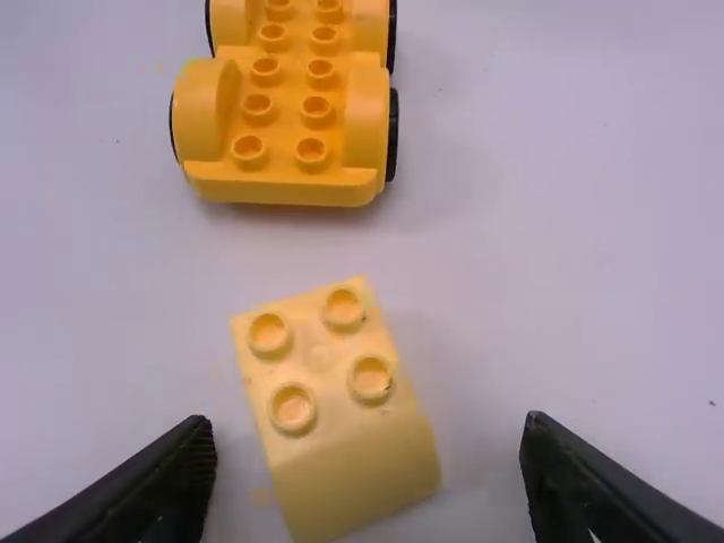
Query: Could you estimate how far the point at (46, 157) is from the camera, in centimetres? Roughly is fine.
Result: Around 14 cm.
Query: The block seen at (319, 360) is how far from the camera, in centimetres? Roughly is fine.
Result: Close to 9 cm.
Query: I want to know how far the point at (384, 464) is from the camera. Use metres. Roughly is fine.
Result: I'd say 0.08 m.
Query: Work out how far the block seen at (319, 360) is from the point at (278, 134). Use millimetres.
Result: My estimate is 65 mm.
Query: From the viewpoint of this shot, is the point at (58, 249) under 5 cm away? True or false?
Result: false
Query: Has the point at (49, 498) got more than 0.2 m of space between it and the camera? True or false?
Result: false
